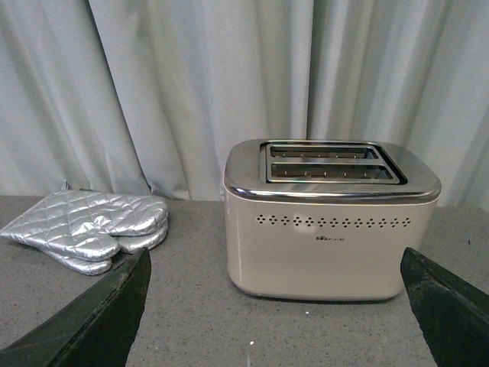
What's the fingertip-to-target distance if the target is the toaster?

about 9.4 inches

